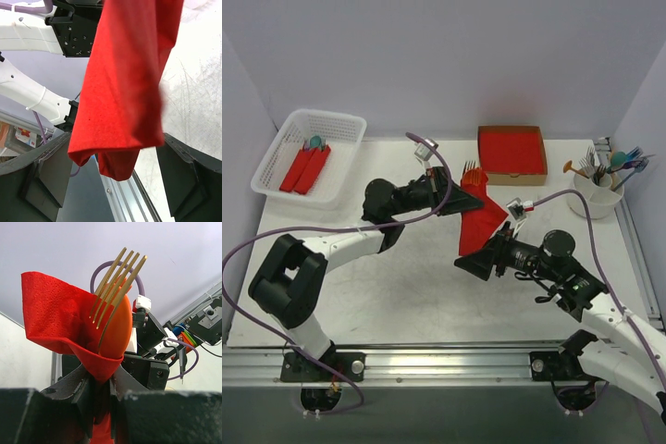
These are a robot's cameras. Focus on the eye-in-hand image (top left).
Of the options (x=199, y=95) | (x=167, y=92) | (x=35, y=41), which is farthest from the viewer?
(x=167, y=92)

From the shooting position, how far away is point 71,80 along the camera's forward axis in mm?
777

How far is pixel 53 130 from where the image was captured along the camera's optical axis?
822 millimetres

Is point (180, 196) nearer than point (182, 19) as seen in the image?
Yes

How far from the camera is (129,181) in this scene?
0.422m

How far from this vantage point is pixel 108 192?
45.7 centimetres

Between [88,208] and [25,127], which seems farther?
[25,127]

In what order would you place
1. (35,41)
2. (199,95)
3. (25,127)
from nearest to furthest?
(35,41), (199,95), (25,127)

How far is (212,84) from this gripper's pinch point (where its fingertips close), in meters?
0.315

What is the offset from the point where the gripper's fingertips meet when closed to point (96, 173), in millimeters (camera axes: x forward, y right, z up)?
(367, -41, -158)

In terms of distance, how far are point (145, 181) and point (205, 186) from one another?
34.8cm

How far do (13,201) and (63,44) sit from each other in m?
0.224

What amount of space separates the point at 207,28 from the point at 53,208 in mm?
511

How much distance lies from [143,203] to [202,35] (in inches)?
16.54

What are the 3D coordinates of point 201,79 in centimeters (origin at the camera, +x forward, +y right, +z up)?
(39.6, 20.0, 6.9)

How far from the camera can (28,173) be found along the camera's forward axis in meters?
0.073

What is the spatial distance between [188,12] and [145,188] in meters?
0.502

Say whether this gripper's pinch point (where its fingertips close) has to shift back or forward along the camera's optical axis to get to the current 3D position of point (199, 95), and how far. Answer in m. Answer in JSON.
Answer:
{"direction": "forward", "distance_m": 0.233}

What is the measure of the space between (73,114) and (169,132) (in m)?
0.247

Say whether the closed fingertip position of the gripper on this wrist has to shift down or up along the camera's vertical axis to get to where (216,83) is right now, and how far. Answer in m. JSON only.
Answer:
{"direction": "up", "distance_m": 0.075}

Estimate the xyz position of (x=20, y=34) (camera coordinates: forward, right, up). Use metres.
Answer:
(0.252, -0.125, 0.106)

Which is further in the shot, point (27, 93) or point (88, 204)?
point (88, 204)

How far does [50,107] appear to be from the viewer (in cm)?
44.7

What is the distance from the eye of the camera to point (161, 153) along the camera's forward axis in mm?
137

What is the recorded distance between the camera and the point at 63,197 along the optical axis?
120mm

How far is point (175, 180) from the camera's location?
0.336 ft

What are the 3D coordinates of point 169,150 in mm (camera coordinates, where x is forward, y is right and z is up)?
(111, 36, -24)
